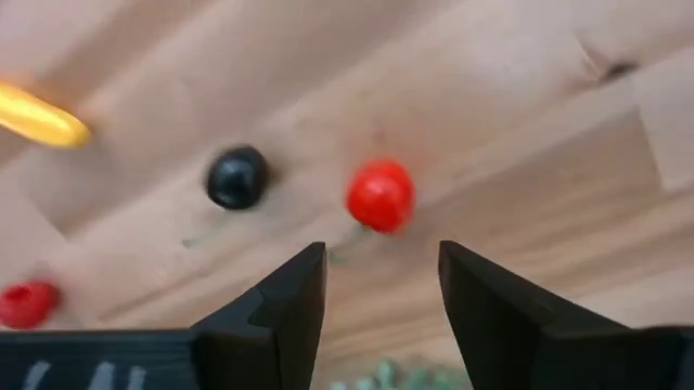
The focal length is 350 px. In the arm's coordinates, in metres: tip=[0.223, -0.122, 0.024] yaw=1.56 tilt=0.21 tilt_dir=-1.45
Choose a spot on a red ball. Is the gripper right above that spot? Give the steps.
Red ball: pixel (381, 195)
Spot straight below the gripper: (393, 230)
Error right in the picture ≈ -0.005 m
Error up in the picture ≈ 0.013 m
Picture right, in the arm's axes = (cos(yaw), sin(yaw)) = (cos(1.56), sin(1.56)) = (0.011, 1.000)
Picture up, in the arm's axes = (-sin(yaw), cos(yaw)) = (-1.000, 0.011)
Move = error right · picture right + error up · picture up = -0.005 · (0.011, 1.000) + 0.013 · (-1.000, 0.011) = (-0.013, -0.005) m
Target = tip + move = (0.223, -0.122) + (-0.013, -0.005) = (0.210, -0.127) m
Distance to move = √((-0.013)² + (-0.005)²) = 0.014 m
Lined up (within 0.02 m)? 0.014 < 0.02, so yes
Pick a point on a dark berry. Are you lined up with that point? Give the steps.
Dark berry: pixel (238, 177)
Spot straight below the gripper: (393, 230)
Error right in the picture ≈ -0.056 m
Error up in the picture ≈ 0.016 m
Picture right, in the arm's axes = (cos(yaw), sin(yaw)) = (cos(1.56), sin(1.56)) = (0.011, 1.000)
Picture up, in the arm's axes = (-sin(yaw), cos(yaw)) = (-1.000, 0.011)
Move = error right · picture right + error up · picture up = -0.056 · (0.011, 1.000) + 0.016 · (-1.000, 0.011) = (-0.017, -0.056) m
Target = tip + move = (0.223, -0.122) + (-0.017, -0.056) = (0.206, -0.178) m
Distance to move = √((-0.017)² + (-0.056)²) = 0.059 m
Lined up (within 0.02 m)? 0.059 ≥ 0.02, so no
